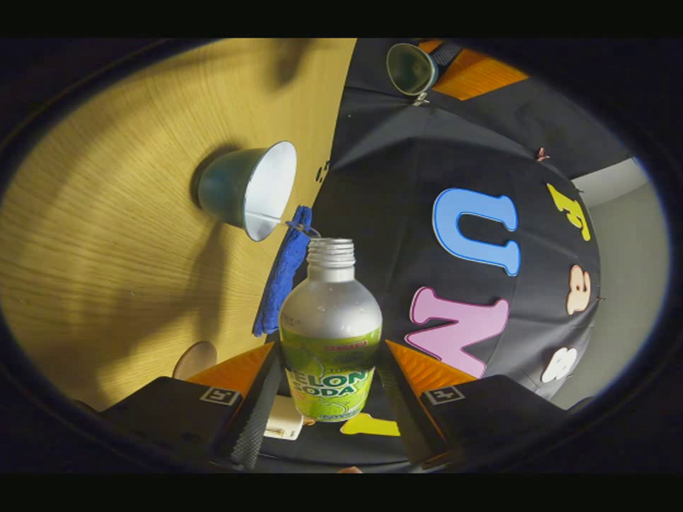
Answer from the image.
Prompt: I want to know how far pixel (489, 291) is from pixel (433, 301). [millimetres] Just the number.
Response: 208

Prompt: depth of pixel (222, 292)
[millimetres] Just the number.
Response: 226

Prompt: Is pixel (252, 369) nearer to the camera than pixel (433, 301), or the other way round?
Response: pixel (252, 369)

